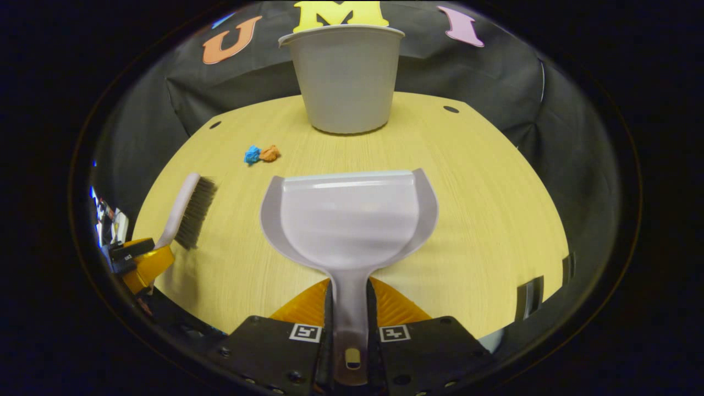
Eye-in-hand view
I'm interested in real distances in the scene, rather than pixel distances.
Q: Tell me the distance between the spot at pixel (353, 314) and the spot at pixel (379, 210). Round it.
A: roughly 5 inches
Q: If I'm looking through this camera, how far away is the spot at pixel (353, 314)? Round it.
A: roughly 4 inches
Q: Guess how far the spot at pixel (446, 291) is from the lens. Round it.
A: roughly 6 inches
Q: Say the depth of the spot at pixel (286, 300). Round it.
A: roughly 7 inches
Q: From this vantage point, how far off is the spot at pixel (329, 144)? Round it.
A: roughly 12 inches
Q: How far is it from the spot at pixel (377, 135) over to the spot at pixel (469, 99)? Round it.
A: roughly 25 inches
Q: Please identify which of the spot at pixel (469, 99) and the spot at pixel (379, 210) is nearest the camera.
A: the spot at pixel (379, 210)
